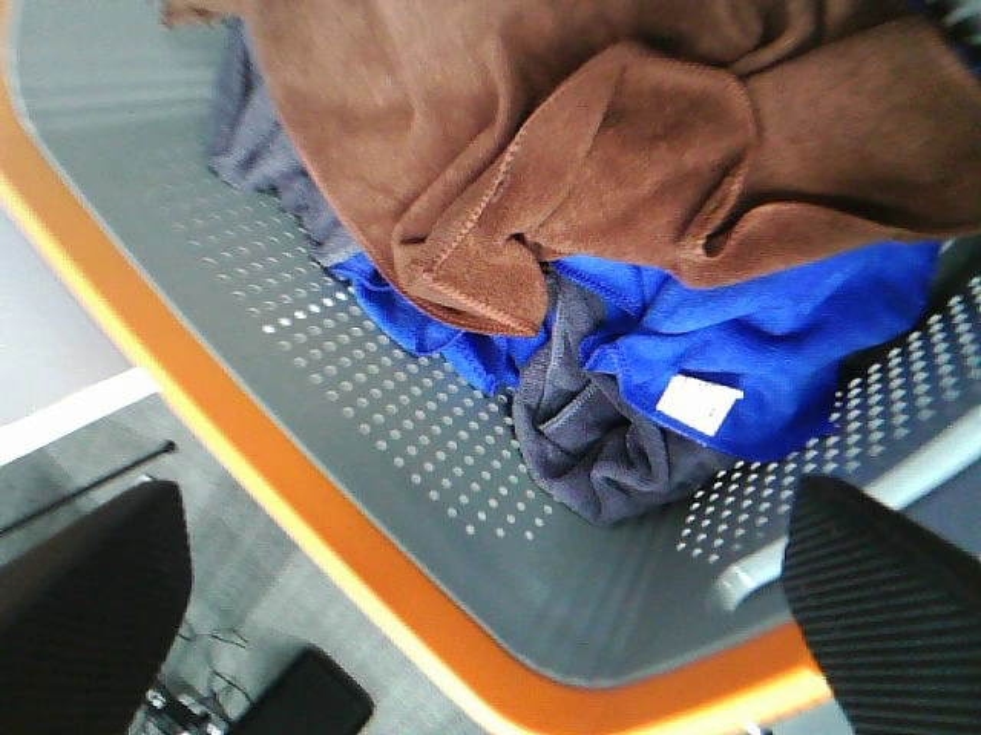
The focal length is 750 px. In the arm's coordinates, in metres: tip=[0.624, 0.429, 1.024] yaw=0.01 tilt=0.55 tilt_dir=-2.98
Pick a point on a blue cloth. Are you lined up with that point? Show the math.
Blue cloth: pixel (767, 339)
Where the gripper would land: (757, 231)
Error right in the picture ≈ 0.009 m
Error up in the picture ≈ -0.048 m
Picture right, in the arm's axes = (cos(yaw), sin(yaw)) = (cos(0.01), sin(0.01)) = (1.000, 0.010)
Picture up, in the arm's axes = (-sin(yaw), cos(yaw)) = (-0.010, 1.000)
Move = error right × picture right + error up × picture up = 0.009 × (1.000, 0.010) + (-0.048) × (-0.010, 1.000) = (0.009, -0.048) m
Goal = tip + move = (0.624, 0.429) + (0.009, -0.048) = (0.633, 0.381) m
Length of the move = √(0.009² + (-0.048)²) = 0.049 m
Lined up (within 0.02 m)? 0.049 ≥ 0.02, so no
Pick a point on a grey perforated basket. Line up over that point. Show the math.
Grey perforated basket: pixel (385, 444)
Where the gripper would land: (757, 231)
Error right in the picture ≈ -0.124 m
Error up in the picture ≈ -0.102 m
Picture right, in the arm's axes = (cos(yaw), sin(yaw)) = (cos(0.01), sin(0.01)) = (1.000, 0.010)
Picture up, in the arm's axes = (-sin(yaw), cos(yaw)) = (-0.010, 1.000)
Move = error right × picture right + error up × picture up = -0.124 × (1.000, 0.010) + (-0.102) × (-0.010, 1.000) = (-0.123, -0.103) m
Goal = tip + move = (0.624, 0.429) + (-0.123, -0.103) = (0.501, 0.326) m
Length of the move = √((-0.123)² + (-0.103)²) = 0.160 m
Lined up before moving (within 0.02 m)? 0.160 ≥ 0.02, so no
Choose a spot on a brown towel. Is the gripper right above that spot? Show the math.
Brown towel: pixel (613, 138)
Where the gripper would land: (757, 231)
Error right in the picture ≈ -0.056 m
Error up in the picture ≈ 0.028 m
Picture right, in the arm's axes = (cos(yaw), sin(yaw)) = (cos(0.01), sin(0.01)) = (1.000, 0.010)
Picture up, in the arm's axes = (-sin(yaw), cos(yaw)) = (-0.010, 1.000)
Move = error right × picture right + error up × picture up = -0.056 × (1.000, 0.010) + 0.028 × (-0.010, 1.000) = (-0.056, 0.027) m
Goal = tip + move = (0.624, 0.429) + (-0.056, 0.027) = (0.568, 0.456) m
Length of the move = √((-0.056)² + 0.027²) = 0.062 m
Lined up (within 0.02 m)? 0.062 ≥ 0.02, so no
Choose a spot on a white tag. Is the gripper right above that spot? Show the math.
White tag: pixel (698, 405)
Where the gripper would land: (757, 231)
Error right in the picture ≈ -0.013 m
Error up in the picture ≈ -0.082 m
Picture right, in the arm's axes = (cos(yaw), sin(yaw)) = (cos(0.01), sin(0.01)) = (1.000, 0.010)
Picture up, in the arm's axes = (-sin(yaw), cos(yaw)) = (-0.010, 1.000)
Move = error right × picture right + error up × picture up = -0.013 × (1.000, 0.010) + (-0.082) × (-0.010, 1.000) = (-0.012, -0.082) m
Goal = tip + move = (0.624, 0.429) + (-0.012, -0.082) = (0.612, 0.347) m
Length of the move = √((-0.012)² + (-0.082)²) = 0.083 m
Lined up (within 0.02 m)? 0.083 ≥ 0.02, so no
